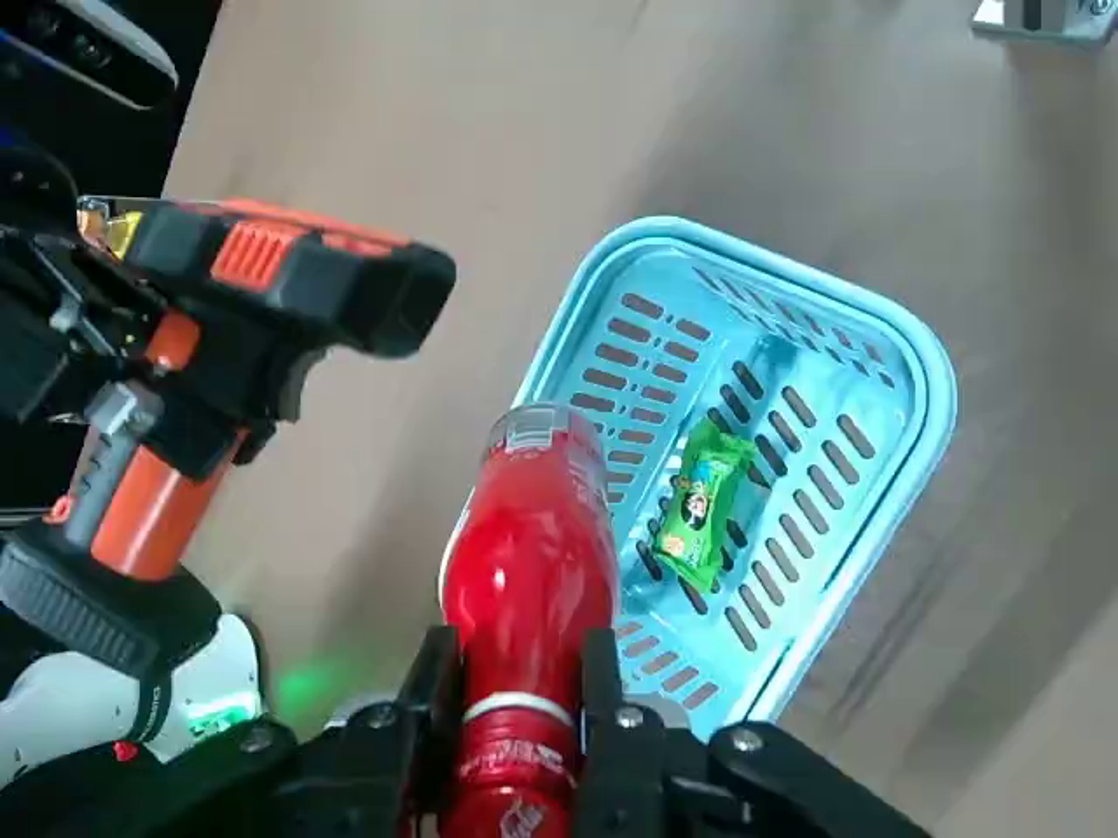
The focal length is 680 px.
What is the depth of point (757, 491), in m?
0.534
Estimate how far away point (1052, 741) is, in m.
0.420
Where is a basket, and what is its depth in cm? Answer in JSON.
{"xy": [685, 323], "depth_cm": 51.0}
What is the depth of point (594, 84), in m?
0.664
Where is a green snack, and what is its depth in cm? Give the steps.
Position in the image: (717, 458)
Endpoints: (680, 575), (725, 433)
Size in pixels = sqrt((725 - 680)**2 + (575 - 433)**2) = 149 px
Real size ~ 11.7 cm
Distance from the camera = focal length * real size / size in pixels = 680 * 11.7 / 149 = 53.4 cm
